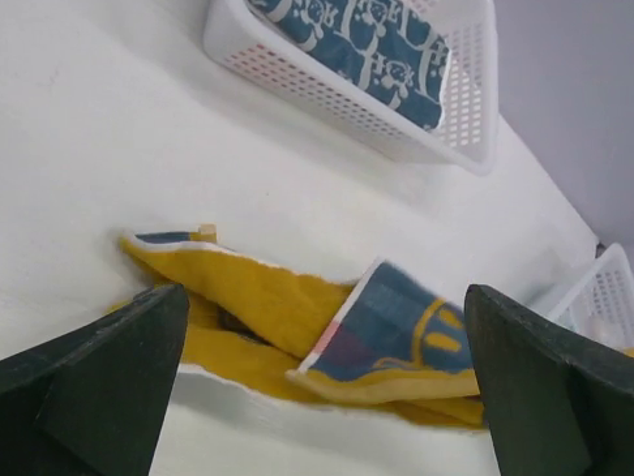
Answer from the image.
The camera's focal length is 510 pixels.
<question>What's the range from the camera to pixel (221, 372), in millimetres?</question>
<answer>343 mm.</answer>
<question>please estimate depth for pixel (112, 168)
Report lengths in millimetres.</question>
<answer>384 mm.</answer>
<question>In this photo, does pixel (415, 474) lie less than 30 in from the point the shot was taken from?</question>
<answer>Yes.</answer>
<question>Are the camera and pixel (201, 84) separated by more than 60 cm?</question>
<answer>No.</answer>
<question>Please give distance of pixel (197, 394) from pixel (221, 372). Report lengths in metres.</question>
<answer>0.069 m.</answer>
